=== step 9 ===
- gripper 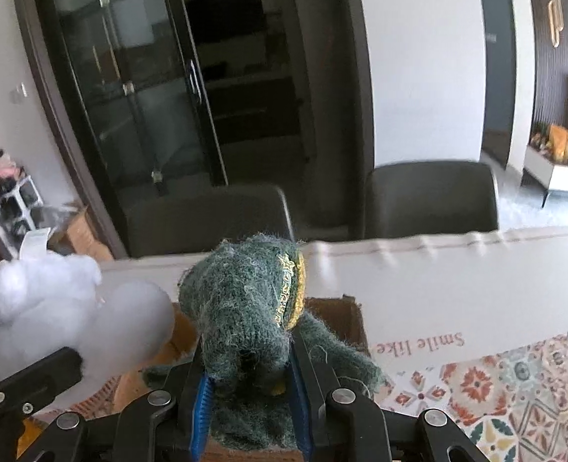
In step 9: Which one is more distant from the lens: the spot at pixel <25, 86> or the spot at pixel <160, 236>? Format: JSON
{"value": "spot at pixel <25, 86>"}
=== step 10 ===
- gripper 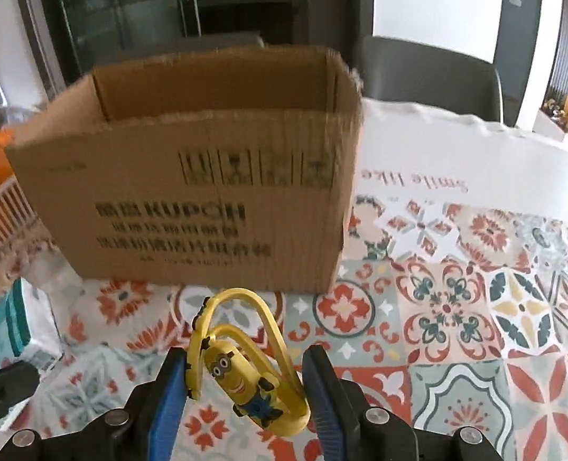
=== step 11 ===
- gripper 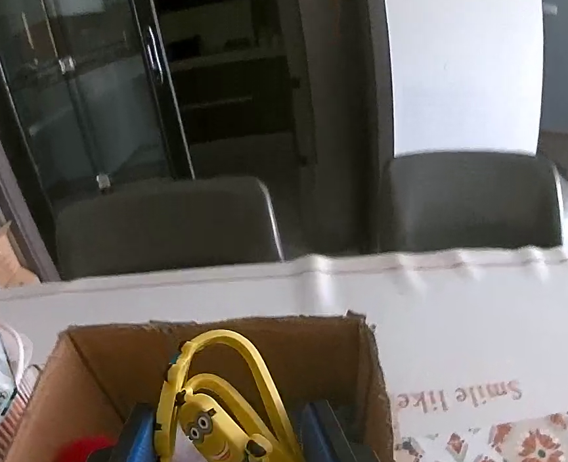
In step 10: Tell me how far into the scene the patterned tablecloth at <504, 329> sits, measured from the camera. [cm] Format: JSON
{"value_cm": 22.9}
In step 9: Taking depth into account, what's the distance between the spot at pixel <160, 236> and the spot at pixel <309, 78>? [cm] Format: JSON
{"value_cm": 113.9}
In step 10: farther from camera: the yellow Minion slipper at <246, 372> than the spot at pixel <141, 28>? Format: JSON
{"value": false}
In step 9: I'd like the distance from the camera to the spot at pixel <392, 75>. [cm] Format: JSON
{"value_cm": 114.1}
